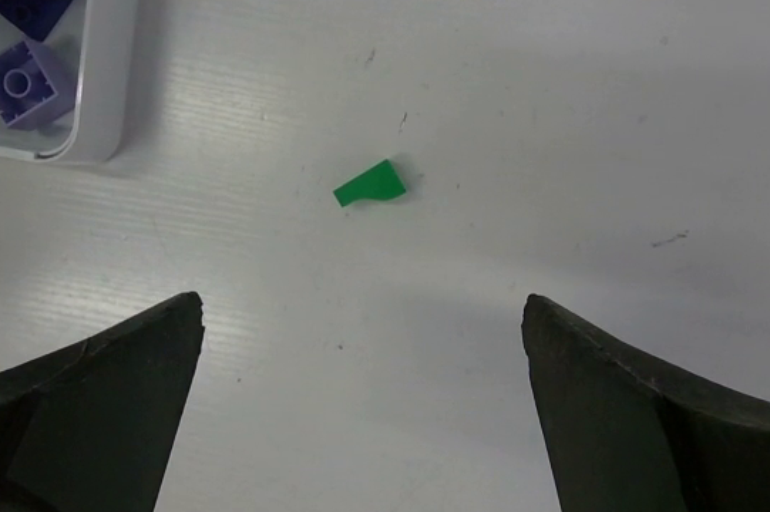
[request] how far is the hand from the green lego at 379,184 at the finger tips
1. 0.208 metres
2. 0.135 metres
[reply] 2
